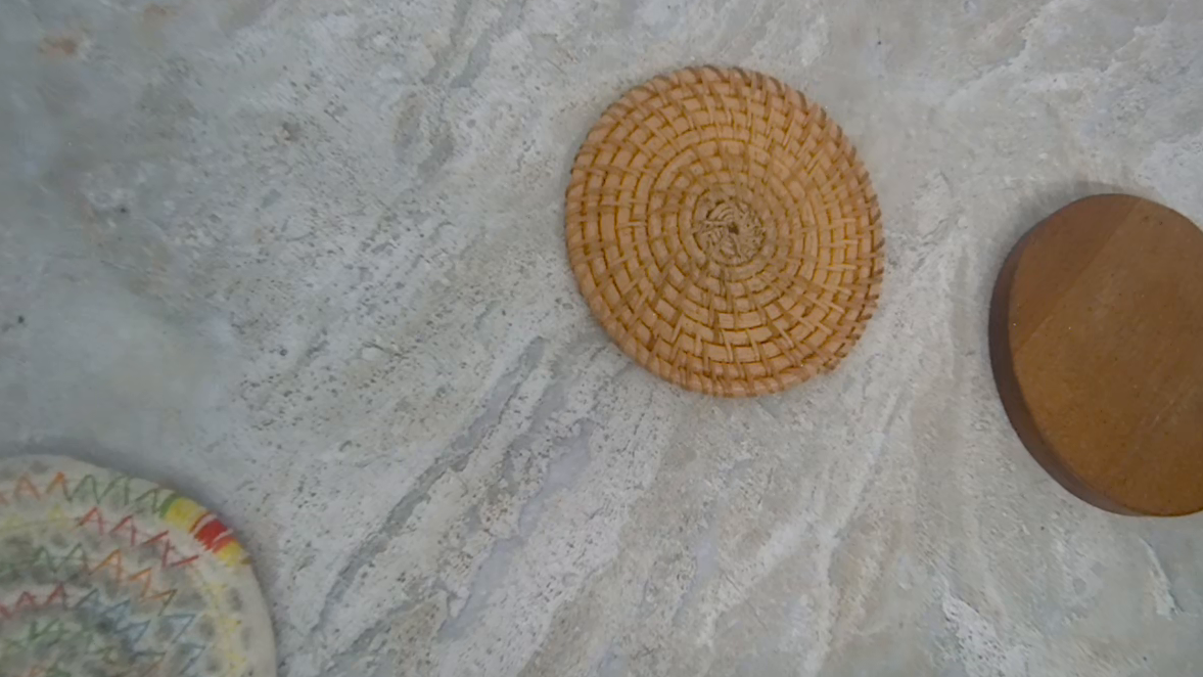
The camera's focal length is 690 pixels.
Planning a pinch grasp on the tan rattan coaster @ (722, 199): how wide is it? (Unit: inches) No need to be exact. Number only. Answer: 4
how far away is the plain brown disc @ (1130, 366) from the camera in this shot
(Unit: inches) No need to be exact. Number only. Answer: 9
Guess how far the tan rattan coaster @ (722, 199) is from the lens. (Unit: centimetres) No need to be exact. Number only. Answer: 23
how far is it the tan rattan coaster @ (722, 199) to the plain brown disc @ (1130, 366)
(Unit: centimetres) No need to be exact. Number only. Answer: 15
